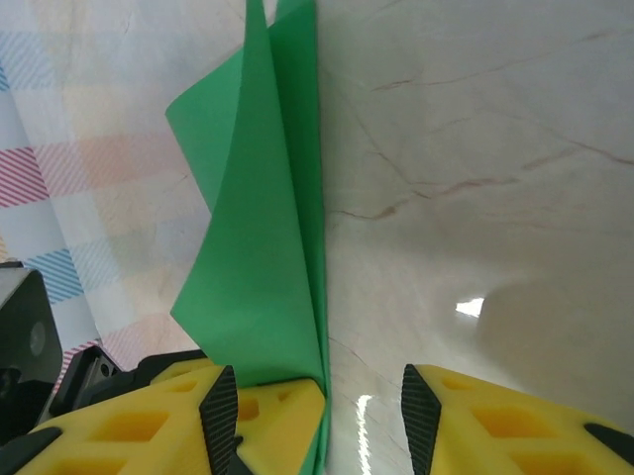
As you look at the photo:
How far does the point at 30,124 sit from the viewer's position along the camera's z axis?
526 millimetres

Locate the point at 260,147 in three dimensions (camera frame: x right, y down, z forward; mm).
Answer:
(-14, -24, 104)

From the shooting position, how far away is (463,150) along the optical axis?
8.4 centimetres

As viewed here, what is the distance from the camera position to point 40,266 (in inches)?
25.43

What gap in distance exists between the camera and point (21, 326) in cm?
11.6

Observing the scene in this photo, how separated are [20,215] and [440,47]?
2.427 ft

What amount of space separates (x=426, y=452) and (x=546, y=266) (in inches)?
1.73

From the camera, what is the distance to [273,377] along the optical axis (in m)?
0.145

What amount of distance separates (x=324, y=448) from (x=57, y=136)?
41.5 cm

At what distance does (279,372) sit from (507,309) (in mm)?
86

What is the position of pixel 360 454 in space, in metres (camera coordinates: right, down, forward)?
(0.019, 0.085, 0.153)

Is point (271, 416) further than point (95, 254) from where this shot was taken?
No

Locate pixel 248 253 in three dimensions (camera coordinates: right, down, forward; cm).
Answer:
(-1.9, 0.4, 11.4)

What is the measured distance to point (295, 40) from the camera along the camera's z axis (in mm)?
107

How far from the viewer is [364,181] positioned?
0.108m

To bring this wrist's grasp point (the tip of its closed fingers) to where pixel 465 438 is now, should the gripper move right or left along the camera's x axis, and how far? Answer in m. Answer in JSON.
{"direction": "right", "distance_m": 0.022}

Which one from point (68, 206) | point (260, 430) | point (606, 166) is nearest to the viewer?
point (606, 166)

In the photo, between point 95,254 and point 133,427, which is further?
point 95,254

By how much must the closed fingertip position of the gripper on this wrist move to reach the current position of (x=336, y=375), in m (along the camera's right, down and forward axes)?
(0.008, 0.017, 0.055)

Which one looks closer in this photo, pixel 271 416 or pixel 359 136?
pixel 359 136

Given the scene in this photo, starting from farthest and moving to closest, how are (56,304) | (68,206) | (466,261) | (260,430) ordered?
1. (56,304)
2. (68,206)
3. (260,430)
4. (466,261)

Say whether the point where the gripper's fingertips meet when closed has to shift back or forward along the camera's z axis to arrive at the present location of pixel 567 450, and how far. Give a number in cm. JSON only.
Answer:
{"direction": "back", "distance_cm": 3.6}

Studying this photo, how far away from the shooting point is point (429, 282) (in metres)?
0.101

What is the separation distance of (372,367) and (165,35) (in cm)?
16.0

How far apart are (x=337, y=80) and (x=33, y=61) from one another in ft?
1.398

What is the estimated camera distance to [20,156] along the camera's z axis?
2.041 feet

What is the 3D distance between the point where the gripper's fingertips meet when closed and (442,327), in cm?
3.6
